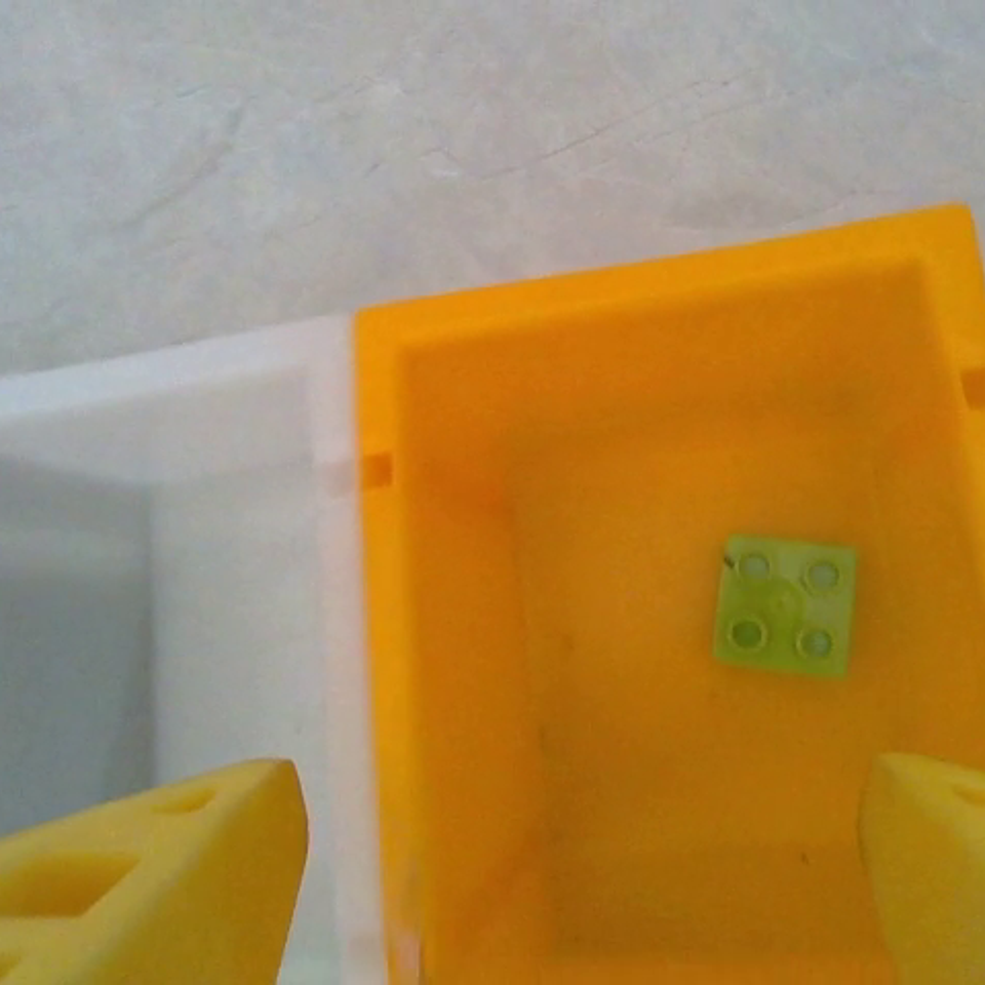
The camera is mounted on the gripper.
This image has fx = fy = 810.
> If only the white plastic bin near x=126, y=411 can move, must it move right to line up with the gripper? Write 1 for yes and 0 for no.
1
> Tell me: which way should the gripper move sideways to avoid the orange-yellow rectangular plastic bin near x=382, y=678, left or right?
Right
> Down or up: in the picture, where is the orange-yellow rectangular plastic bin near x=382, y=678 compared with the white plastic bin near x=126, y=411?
Down
